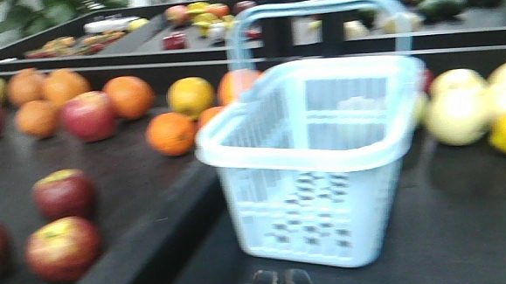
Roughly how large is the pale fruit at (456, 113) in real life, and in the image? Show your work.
Actual size: about 8.0 cm
Edge pixels: (456, 90), (456, 145)
Size in the image = 145 - 90 = 55 px
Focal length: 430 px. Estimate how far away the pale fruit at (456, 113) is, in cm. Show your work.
Depth = focal length * actual size / size in the image = 430 * 8.0 / 55 = 62.5 cm
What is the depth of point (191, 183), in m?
0.53
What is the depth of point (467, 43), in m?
0.89
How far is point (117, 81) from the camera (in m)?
0.92
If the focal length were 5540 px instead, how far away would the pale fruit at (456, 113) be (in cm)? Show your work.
Depth = focal length * actual size / size in the image = 5540 * 8.0 / 55 = 805.8 cm
